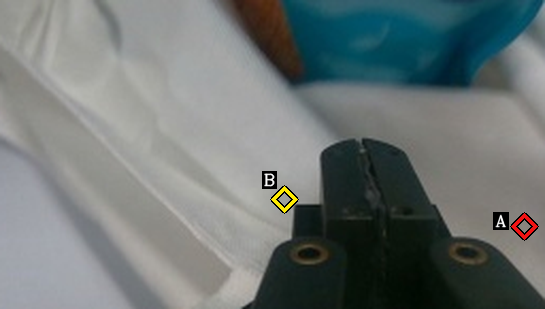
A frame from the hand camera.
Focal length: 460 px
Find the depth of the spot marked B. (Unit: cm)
Approx. 13.9 centimetres.
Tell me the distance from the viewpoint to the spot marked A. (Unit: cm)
Approx. 13.7 centimetres.
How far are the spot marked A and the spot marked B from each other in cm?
Approx. 7.5 centimetres.
